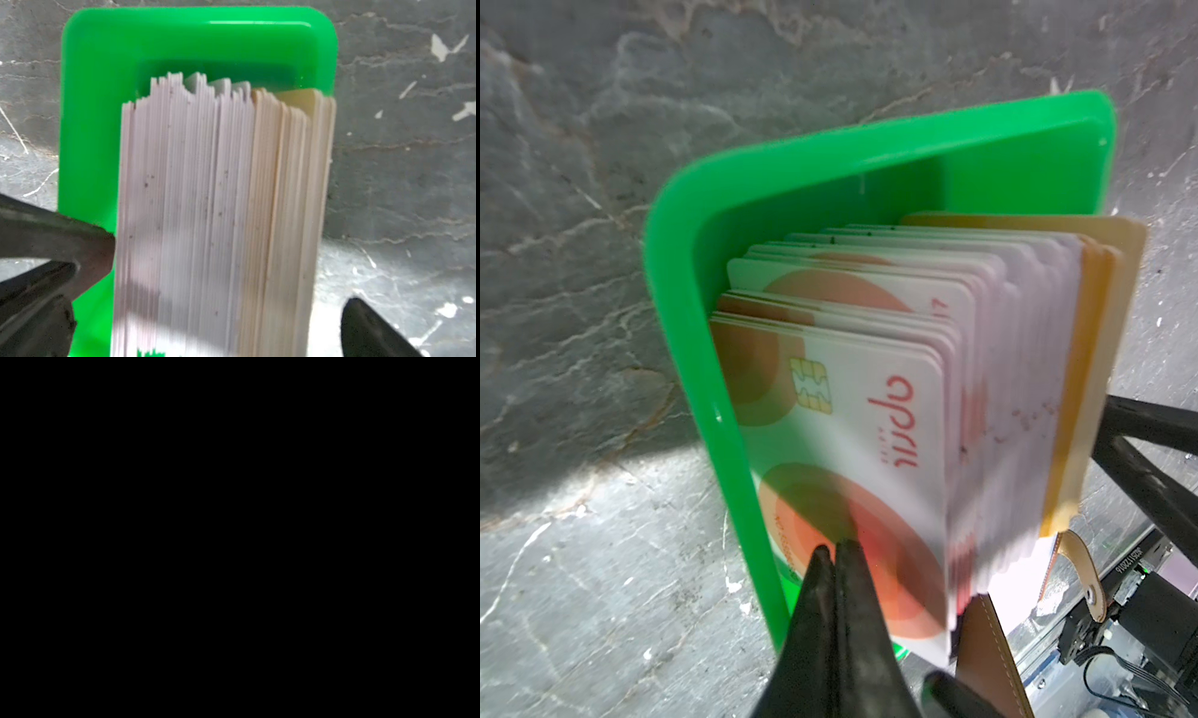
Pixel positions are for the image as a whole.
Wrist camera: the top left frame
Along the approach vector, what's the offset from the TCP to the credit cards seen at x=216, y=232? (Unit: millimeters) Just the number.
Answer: 8
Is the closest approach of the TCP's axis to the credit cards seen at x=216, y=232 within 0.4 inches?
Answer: No.
